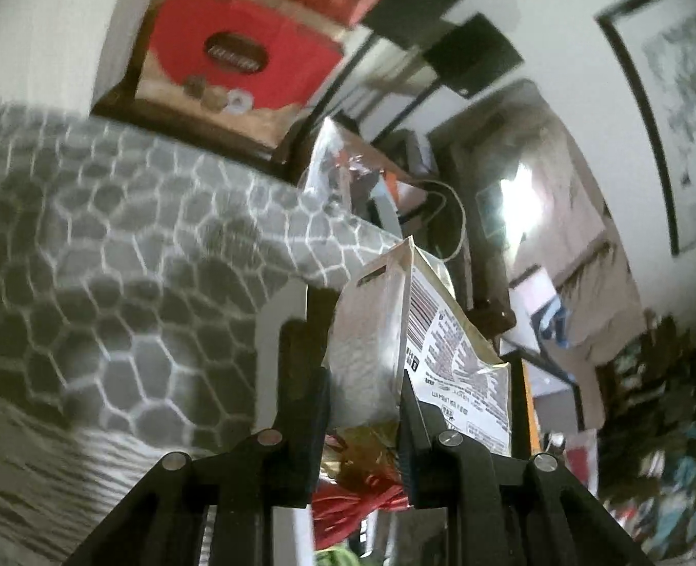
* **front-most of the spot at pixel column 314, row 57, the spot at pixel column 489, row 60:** the spot at pixel column 314, row 57
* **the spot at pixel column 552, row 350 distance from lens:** 1099 mm
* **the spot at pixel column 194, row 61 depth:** 392 mm
